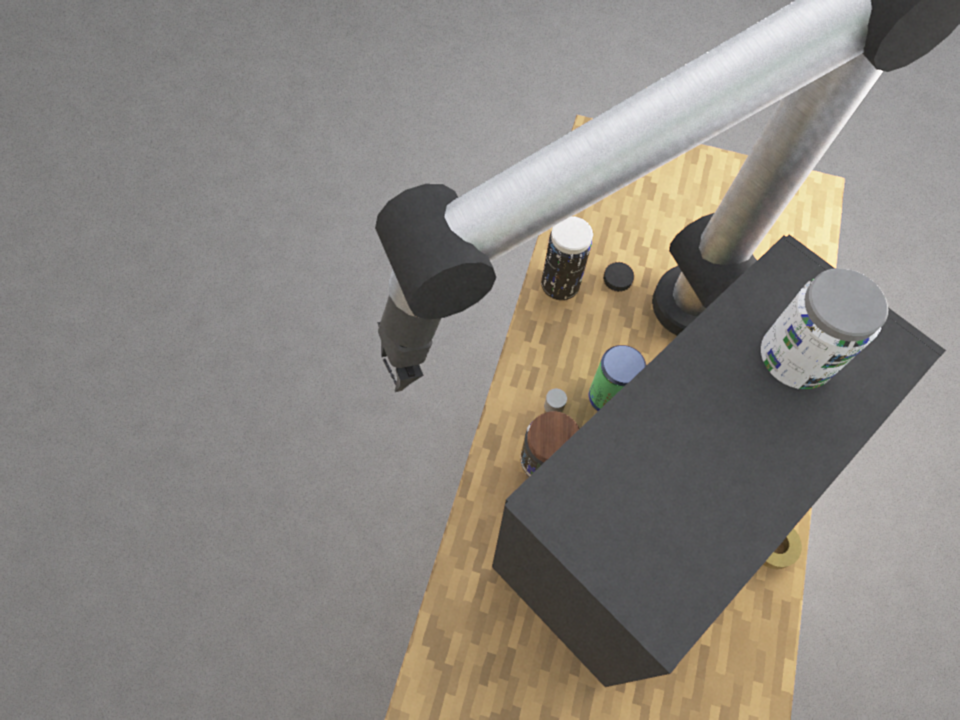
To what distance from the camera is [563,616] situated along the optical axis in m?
0.888

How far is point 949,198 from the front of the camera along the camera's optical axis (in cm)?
220.7

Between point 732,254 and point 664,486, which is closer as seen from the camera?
point 664,486

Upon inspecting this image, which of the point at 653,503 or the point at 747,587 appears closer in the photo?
the point at 653,503

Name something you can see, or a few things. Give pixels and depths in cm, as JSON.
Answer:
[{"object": "cylinder", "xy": [555, 400], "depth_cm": 112.9}, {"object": "cap", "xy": [618, 276], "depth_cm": 125.1}]

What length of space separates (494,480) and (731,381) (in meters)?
0.420

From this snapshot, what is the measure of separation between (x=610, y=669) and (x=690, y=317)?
57.0cm

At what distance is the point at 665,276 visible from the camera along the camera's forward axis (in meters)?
1.230

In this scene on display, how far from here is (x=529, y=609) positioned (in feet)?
3.373

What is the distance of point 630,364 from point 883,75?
1988mm

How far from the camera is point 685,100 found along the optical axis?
2.364ft

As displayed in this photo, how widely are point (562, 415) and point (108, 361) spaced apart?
1.384 m

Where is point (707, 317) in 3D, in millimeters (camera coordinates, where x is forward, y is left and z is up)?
(846, -260, 49)

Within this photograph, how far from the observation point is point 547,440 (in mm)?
1024

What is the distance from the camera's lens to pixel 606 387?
42.34 inches

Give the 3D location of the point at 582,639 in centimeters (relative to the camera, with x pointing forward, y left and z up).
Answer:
(89.1, -12.3, -33.6)

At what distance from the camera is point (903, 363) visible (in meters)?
0.826

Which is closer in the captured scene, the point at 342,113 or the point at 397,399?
the point at 397,399
